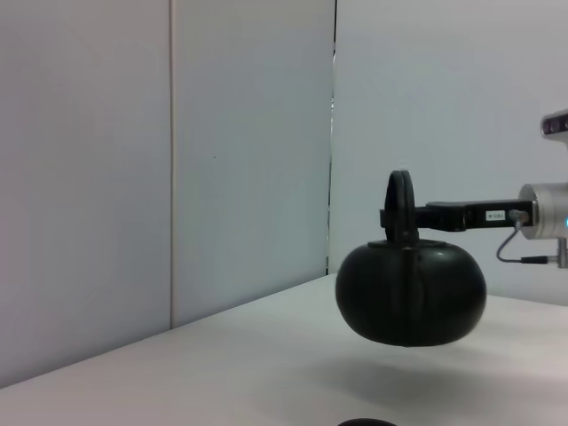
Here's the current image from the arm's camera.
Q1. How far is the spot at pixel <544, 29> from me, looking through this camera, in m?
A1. 0.789 m

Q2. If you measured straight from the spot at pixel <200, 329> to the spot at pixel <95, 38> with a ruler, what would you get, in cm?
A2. 34.8 cm

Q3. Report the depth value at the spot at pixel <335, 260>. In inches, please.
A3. 39.3 in

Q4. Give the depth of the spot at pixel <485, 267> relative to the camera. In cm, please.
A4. 86.6 cm

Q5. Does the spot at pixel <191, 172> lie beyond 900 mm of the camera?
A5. no

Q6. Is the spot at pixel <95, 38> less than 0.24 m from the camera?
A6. no

